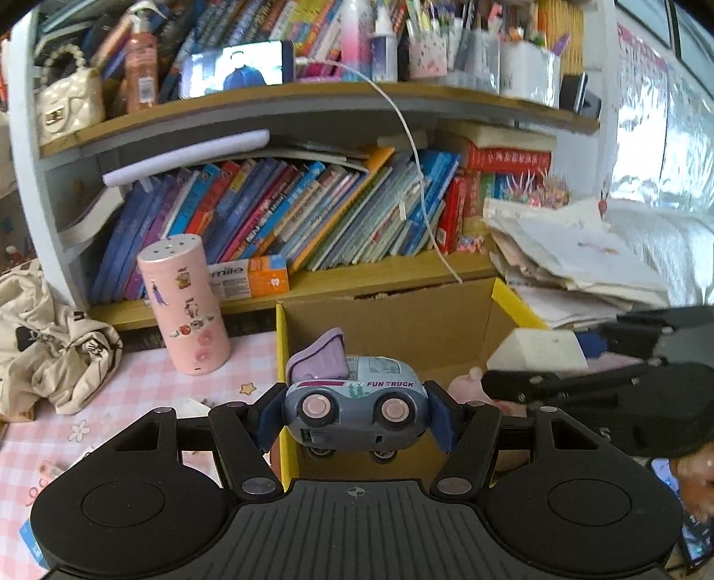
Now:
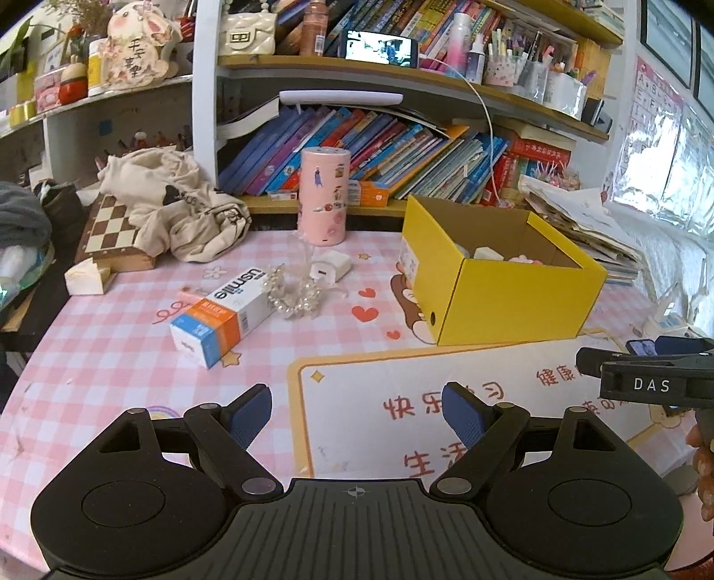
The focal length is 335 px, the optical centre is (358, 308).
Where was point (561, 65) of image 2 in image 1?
[518, 31]
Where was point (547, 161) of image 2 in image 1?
[520, 171]
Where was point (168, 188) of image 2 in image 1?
[19, 330]
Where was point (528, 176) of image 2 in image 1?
[495, 198]
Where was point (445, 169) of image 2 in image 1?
[372, 215]
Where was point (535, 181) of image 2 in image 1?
[507, 206]
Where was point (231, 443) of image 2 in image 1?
on the gripper
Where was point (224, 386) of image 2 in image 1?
out of view
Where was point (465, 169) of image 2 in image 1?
[401, 209]
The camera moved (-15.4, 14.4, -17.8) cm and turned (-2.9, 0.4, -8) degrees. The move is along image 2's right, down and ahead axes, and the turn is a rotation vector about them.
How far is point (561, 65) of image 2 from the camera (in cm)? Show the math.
Match in image 1: (518, 31)
Lens distortion: too large to triangulate
Estimated depth ≈ 49.6 cm
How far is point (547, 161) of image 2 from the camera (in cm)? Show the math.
Match in image 1: (520, 171)
Lens distortion: too large to triangulate
Estimated depth ≈ 70.8 cm
